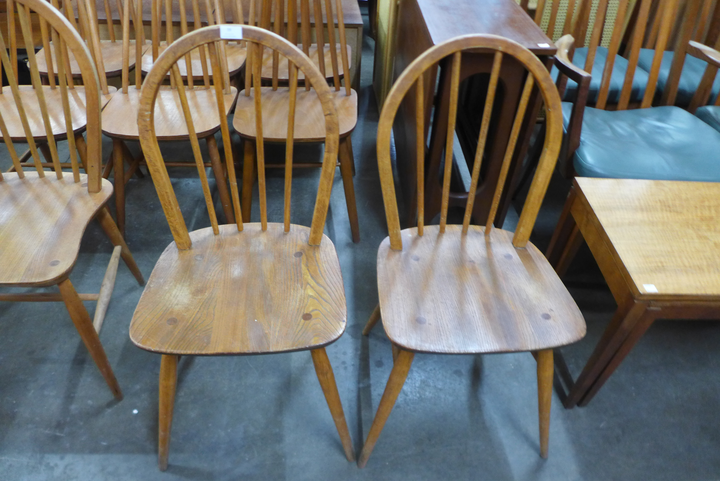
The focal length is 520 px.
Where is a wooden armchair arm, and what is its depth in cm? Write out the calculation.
Location: (578, 101)
Edges: (569, 35), (571, 176)
Size in the image = √((571 − 569)² + (176 − 35)²) = 141 px
True size ≈ 36.5 cm
Depth = focal length × true size ÷ size in the image = 520 × 36.5 ÷ 141 = 134.6 cm
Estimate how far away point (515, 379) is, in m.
1.279
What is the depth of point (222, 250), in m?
1.060
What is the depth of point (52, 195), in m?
1.148
